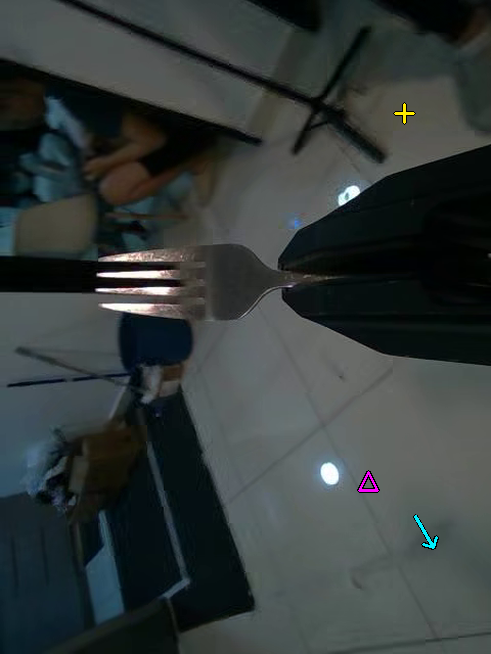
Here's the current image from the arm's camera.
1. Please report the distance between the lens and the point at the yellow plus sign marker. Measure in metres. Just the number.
0.950
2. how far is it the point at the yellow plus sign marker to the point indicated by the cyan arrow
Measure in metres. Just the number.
0.977
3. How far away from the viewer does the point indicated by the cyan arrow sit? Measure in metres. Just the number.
0.920
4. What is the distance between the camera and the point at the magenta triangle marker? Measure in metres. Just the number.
1.054
